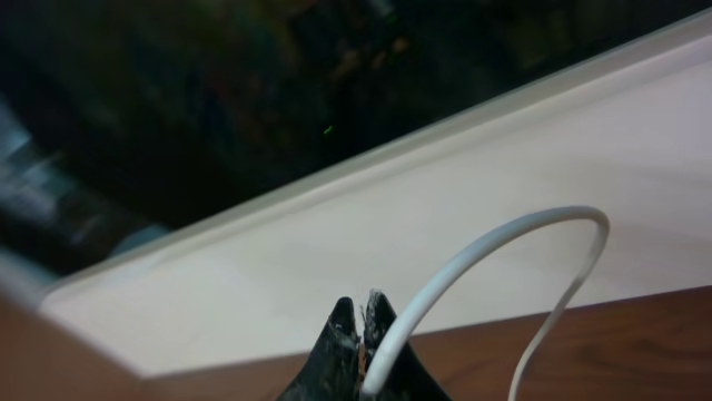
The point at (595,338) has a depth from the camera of 537 mm.
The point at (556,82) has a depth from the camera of 403 mm.
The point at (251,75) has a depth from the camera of 791 mm.
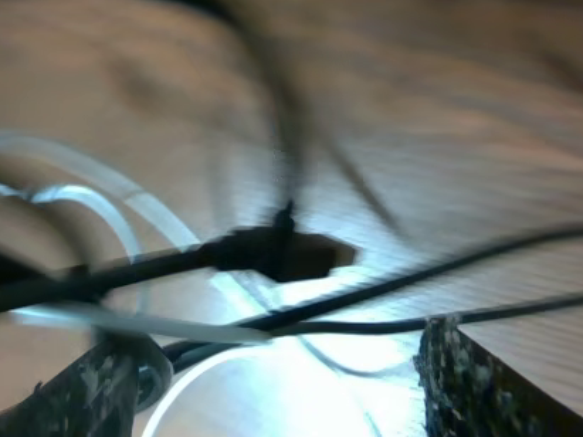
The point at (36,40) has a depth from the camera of 224 mm.
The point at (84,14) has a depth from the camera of 211 mm.
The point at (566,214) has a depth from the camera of 171 mm.
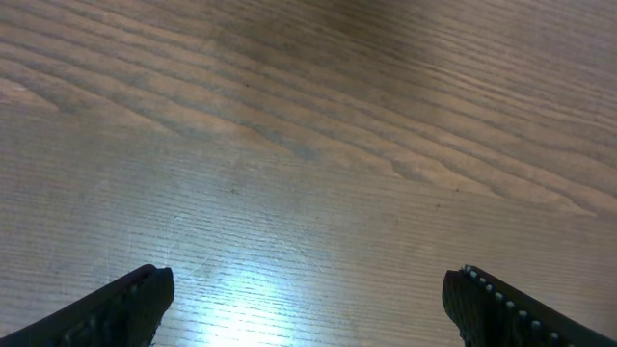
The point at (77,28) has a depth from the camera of 206 mm.
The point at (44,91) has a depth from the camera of 207 mm.
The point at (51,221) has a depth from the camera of 216 mm.
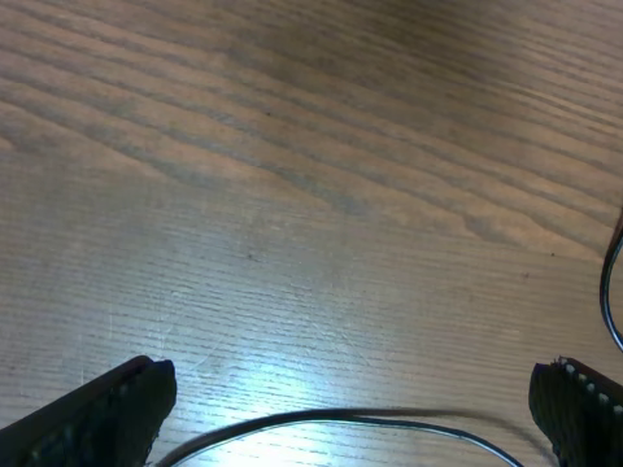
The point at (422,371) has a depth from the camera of 252 mm.
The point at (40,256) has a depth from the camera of 232 mm.
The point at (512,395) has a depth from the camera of 257 mm.
